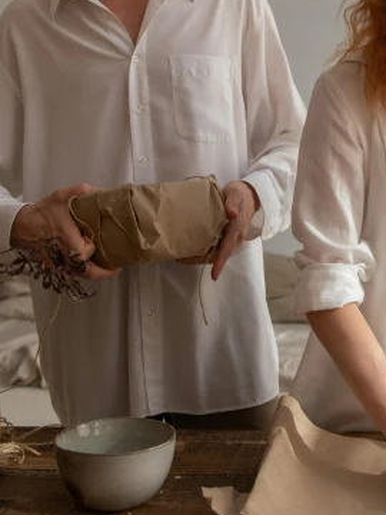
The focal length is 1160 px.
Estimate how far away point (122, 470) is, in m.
1.433
